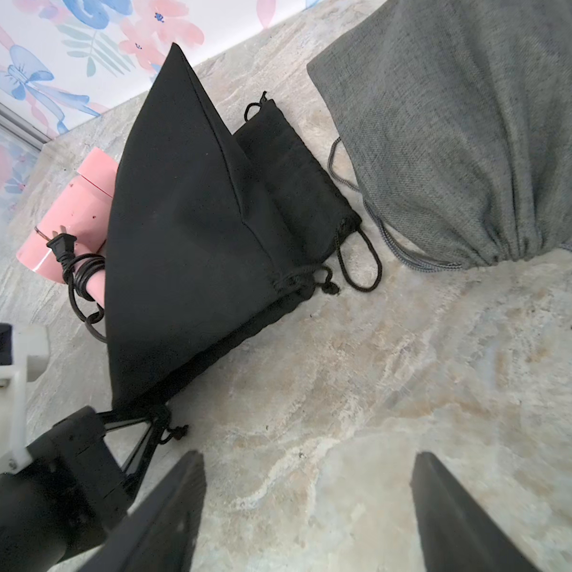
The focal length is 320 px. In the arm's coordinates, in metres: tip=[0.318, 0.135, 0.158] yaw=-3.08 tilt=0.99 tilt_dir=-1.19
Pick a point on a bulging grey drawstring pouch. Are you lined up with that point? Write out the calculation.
Bulging grey drawstring pouch: at (461, 92)
Where the gripper would land, going straight down: (410, 460)
Error right in the picture: about 0.075 m
Error up in the picture: about 0.211 m
Picture right, in the arm's axes = (cos(yaw), sin(yaw)) = (cos(-3.08), sin(-3.08)) = (-0.998, -0.062)
Picture up, in the arm's axes = (-sin(yaw), cos(yaw)) = (0.062, -0.998)
Move = error right * picture right + error up * picture up = 0.075 * (-0.998, -0.062) + 0.211 * (0.062, -0.998) = (-0.062, -0.215) m
Goal = tip + move = (0.318, 0.135) + (-0.062, -0.215) = (0.256, -0.080) m
Length of the move = sqrt((-0.062)^2 + (-0.215)^2) = 0.224 m
Lined up (within 0.02 m)? 0.224 >= 0.02, so no
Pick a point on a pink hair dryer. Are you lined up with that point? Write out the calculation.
Pink hair dryer: at (79, 211)
Where the gripper would land, going straight down: (410, 460)
Error right in the picture: about -0.345 m
Error up in the picture: about 0.250 m
Picture right, in the arm's axes = (cos(yaw), sin(yaw)) = (cos(-3.08), sin(-3.08)) = (-0.998, -0.062)
Picture up, in the arm's axes = (-sin(yaw), cos(yaw)) = (0.062, -0.998)
Move = error right * picture right + error up * picture up = -0.345 * (-0.998, -0.062) + 0.250 * (0.062, -0.998) = (0.360, -0.228) m
Goal = tip + move = (0.318, 0.135) + (0.360, -0.228) = (0.678, -0.093) m
Length of the move = sqrt(0.360^2 + (-0.228)^2) = 0.426 m
Lined up (within 0.02 m)? 0.426 >= 0.02, so no
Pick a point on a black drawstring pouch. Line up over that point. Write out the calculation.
Black drawstring pouch: at (229, 225)
Where the gripper would land, going straight down: (410, 460)
Error right in the picture: about -0.115 m
Error up in the picture: about 0.165 m
Picture right, in the arm's axes = (cos(yaw), sin(yaw)) = (cos(-3.08), sin(-3.08)) = (-0.998, -0.062)
Picture up, in the arm's axes = (-sin(yaw), cos(yaw)) = (0.062, -0.998)
Move = error right * picture right + error up * picture up = -0.115 * (-0.998, -0.062) + 0.165 * (0.062, -0.998) = (0.125, -0.158) m
Goal = tip + move = (0.318, 0.135) + (0.125, -0.158) = (0.443, -0.023) m
Length of the move = sqrt(0.125^2 + (-0.158)^2) = 0.201 m
Lined up to begin with (within 0.02 m)? 0.201 >= 0.02, so no
